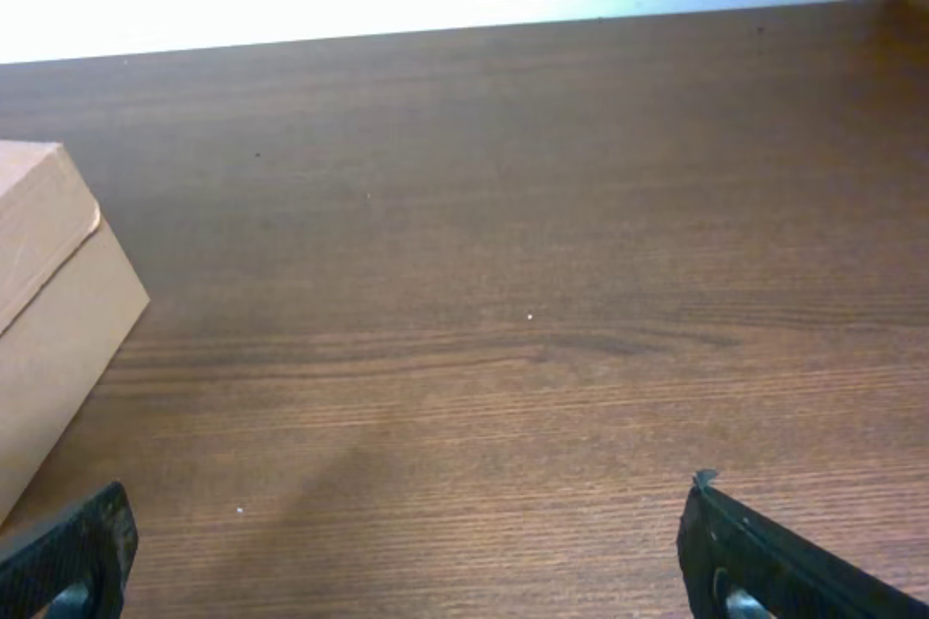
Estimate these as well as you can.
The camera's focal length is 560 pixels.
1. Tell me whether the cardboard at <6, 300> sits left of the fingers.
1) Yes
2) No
1
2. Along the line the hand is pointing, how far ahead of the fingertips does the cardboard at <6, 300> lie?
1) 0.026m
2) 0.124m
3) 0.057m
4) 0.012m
2
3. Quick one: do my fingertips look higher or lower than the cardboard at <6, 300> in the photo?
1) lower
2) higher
1
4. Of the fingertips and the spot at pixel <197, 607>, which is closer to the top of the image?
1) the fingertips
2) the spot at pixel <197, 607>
1
